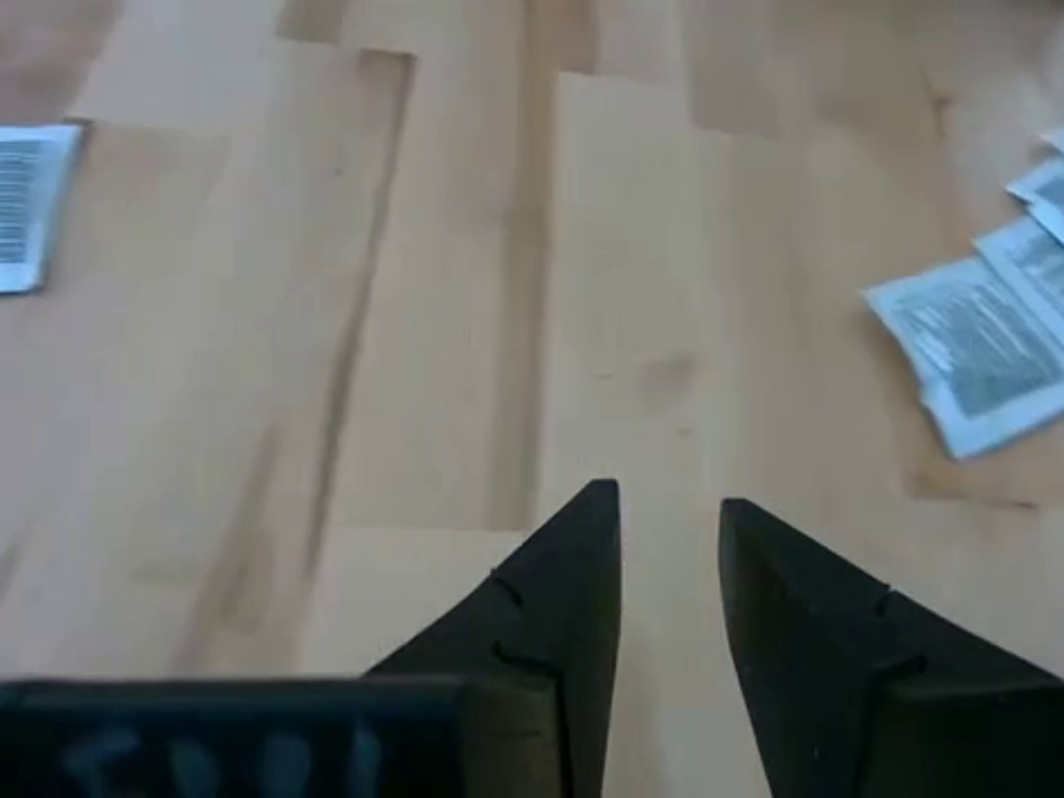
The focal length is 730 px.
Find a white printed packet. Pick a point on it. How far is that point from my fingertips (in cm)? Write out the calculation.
Where the fingertips would meet: pixel (667, 526), depth ≈ 11.0 cm
White printed packet: pixel (1002, 381), depth ≈ 18.9 cm
Forward = object depth - fingertip depth = 18.9 - 11.0 = 7.9 cm
Right of the fingertips ≈ 9.5 cm
Down from the fingertips ≈ -2.4 cm
Straight-line distance = √(forward² + right² + down²) = √(7.9² + 9.5² + (-2.4)²) = 12.6 cm
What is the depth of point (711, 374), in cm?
18.0
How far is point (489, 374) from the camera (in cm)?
17.1
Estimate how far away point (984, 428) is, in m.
0.181
